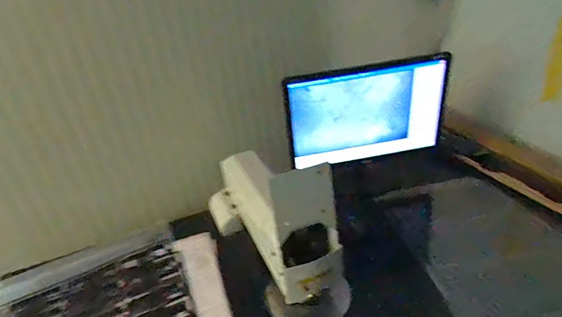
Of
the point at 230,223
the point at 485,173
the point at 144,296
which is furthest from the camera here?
the point at 485,173

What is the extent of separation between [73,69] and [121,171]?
32.8cm

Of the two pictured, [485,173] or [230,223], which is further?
[485,173]

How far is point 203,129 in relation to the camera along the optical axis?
1.240 m

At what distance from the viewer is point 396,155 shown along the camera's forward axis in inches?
42.67

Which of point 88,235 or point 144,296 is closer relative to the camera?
point 144,296

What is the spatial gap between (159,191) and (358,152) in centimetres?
66.1

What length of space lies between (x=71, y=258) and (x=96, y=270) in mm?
203

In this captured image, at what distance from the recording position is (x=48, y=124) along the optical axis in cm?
100.9

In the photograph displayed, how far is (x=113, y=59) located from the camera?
106.2 cm

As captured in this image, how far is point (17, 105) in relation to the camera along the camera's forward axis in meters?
0.961

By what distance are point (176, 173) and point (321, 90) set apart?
58.7 cm

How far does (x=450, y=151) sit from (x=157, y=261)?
36.29 inches

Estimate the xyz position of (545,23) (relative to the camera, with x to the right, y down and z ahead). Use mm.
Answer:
(571, -290, 775)

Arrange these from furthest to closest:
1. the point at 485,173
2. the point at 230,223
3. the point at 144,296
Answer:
the point at 485,173, the point at 230,223, the point at 144,296

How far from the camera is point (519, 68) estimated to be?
1.097 m

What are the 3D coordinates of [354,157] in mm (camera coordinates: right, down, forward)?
(218, -2, 1062)

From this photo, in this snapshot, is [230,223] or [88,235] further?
[88,235]

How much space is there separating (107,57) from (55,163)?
34.5cm

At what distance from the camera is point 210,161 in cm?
125.7

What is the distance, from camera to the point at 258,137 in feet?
4.143

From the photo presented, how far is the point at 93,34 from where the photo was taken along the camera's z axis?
0.988m

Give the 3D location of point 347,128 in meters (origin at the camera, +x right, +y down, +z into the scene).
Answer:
(0.188, -0.084, 1.019)
